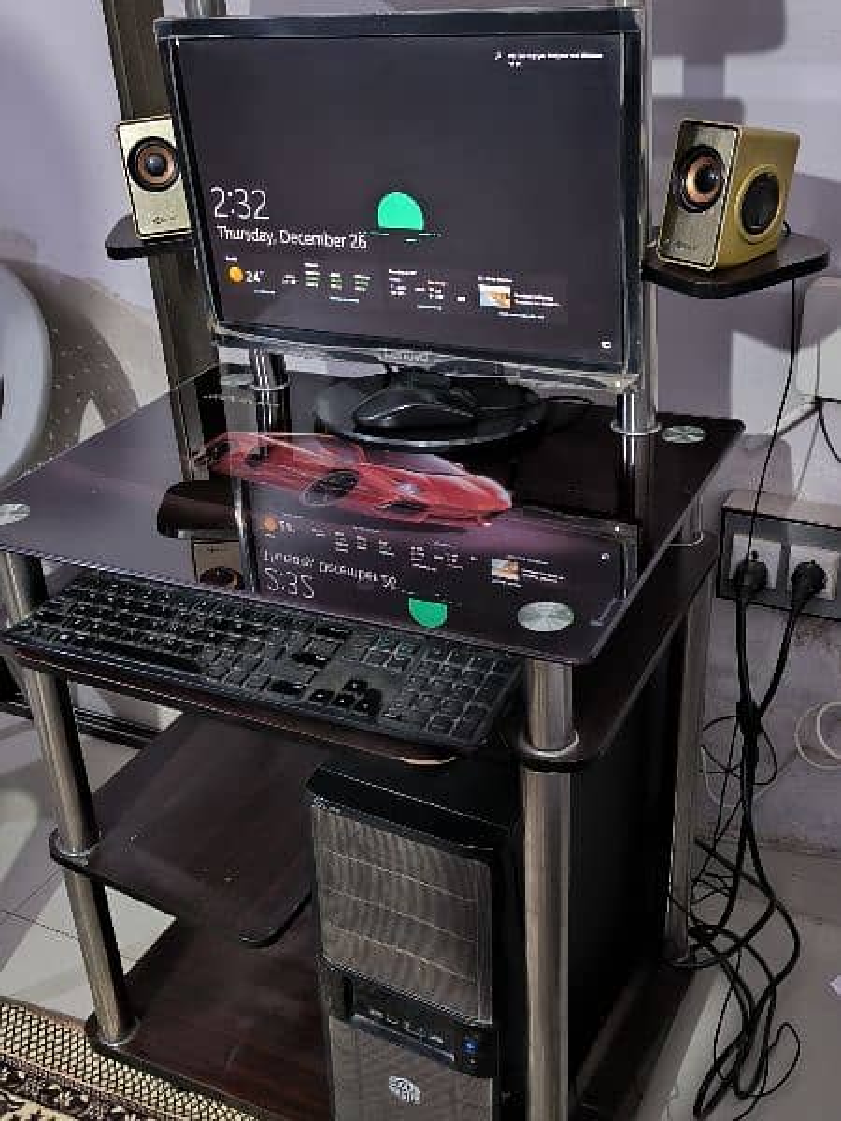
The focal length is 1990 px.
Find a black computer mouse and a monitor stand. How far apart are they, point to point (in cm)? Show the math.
Black computer mouse: pixel (415, 408), depth ~ 187.0 cm
Monitor stand: pixel (428, 410), depth ~ 186.9 cm
Difference across the image ~ 1.2 cm
Depth difference = 187.0 - 186.9 = 0.1 cm
Straight-line distance = sqrt(difference across the image**2 + depth difference**2) = sqrt(1.2**2 + 0.1**2) = 1.2 cm
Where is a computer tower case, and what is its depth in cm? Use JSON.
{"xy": [471, 918], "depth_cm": 166.0}
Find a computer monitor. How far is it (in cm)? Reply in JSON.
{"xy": [419, 184], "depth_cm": 177.6}
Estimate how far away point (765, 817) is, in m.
2.244
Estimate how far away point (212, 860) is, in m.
1.931
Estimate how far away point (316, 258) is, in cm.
186.3
